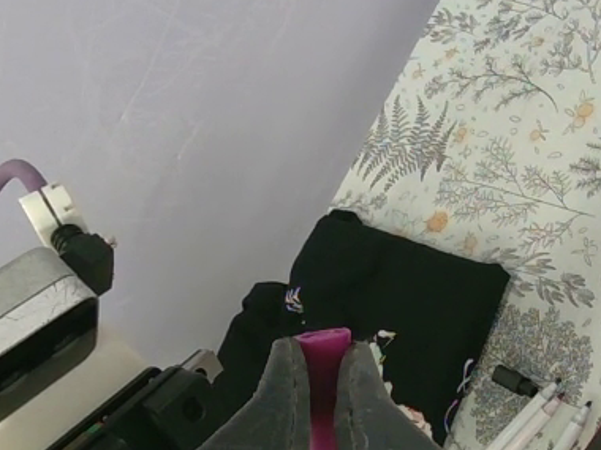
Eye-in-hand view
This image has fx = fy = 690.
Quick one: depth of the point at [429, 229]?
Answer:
58.8 cm.
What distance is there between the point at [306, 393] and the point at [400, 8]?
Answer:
68.7 cm.
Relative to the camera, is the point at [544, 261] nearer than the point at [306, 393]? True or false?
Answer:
False.
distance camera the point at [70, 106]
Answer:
61.9 cm.
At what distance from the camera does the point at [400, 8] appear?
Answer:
74.0 cm.
